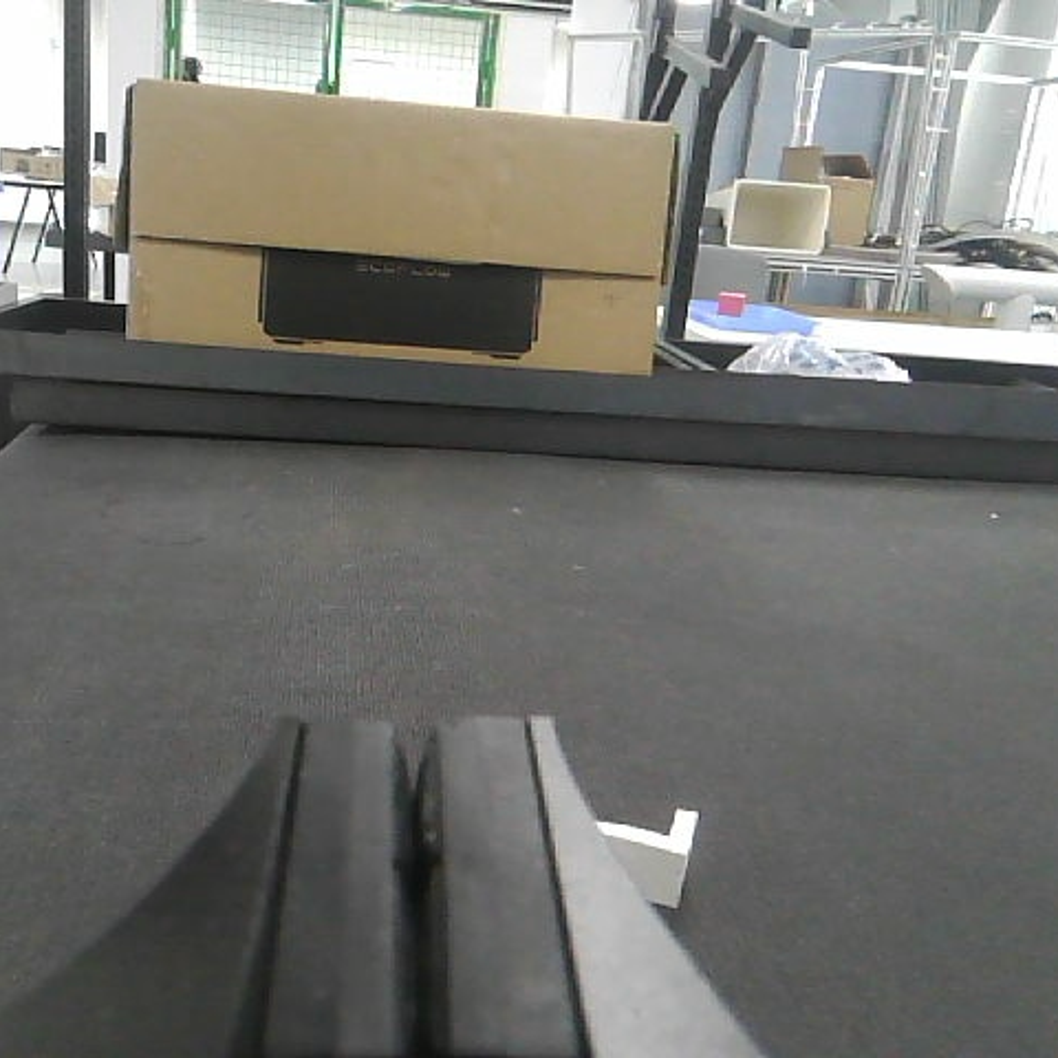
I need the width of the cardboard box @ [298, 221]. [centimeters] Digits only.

20.8

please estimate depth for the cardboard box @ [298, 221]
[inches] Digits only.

35.8

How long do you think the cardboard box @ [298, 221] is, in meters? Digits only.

0.455

